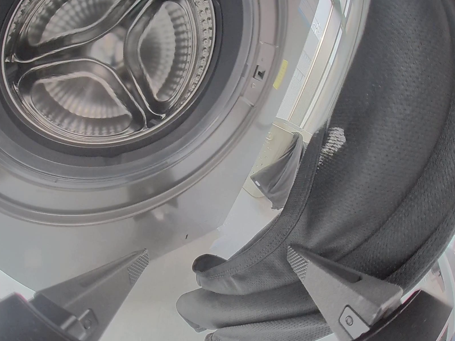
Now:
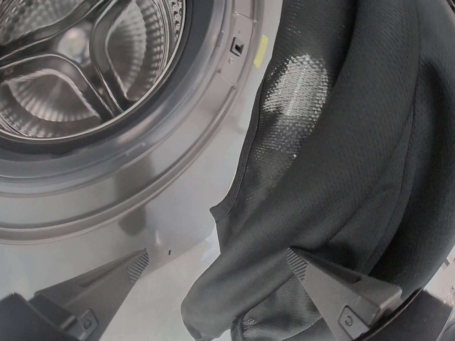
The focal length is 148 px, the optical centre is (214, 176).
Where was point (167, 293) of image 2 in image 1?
[180, 271]
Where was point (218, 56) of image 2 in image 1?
[242, 84]
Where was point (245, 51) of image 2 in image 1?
[266, 75]
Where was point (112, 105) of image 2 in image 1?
[142, 105]
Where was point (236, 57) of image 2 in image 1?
[257, 82]
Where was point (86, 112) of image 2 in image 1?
[119, 110]
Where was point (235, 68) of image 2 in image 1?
[256, 91]
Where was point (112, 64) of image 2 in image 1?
[144, 68]
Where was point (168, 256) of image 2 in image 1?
[184, 240]
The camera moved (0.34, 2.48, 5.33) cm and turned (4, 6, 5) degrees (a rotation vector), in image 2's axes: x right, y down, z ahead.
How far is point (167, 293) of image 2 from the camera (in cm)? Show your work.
Same point in image 1: (180, 271)
Lens distortion: too large to triangulate
Depth by eye ≈ 28.0 cm
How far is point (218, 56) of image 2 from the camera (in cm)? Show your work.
Same point in image 1: (242, 84)
Lens distortion: too large to triangulate
Depth by eye ≈ 15.3 cm
